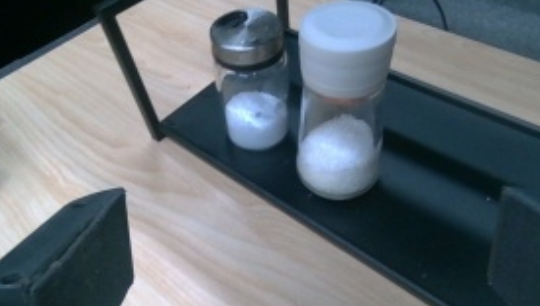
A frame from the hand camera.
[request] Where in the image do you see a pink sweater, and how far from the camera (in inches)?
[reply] pink sweater not visible
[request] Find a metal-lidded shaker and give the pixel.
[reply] [250, 79]
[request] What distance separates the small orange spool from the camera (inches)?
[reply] not in this picture
